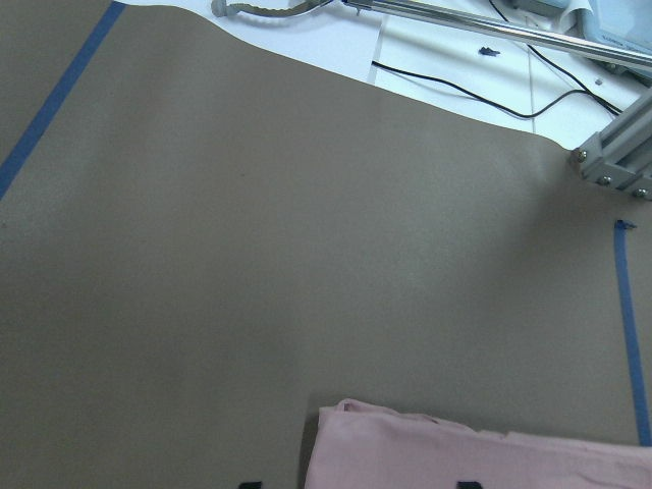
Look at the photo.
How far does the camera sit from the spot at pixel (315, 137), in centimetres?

~32.9 centimetres

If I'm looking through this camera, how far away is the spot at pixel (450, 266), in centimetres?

~30.7 centimetres

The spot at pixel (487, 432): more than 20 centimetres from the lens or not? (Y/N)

Y

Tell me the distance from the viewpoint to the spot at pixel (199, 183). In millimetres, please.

~289 millimetres

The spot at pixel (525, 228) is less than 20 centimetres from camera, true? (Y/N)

N

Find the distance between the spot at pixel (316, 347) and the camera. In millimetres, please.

~260 millimetres

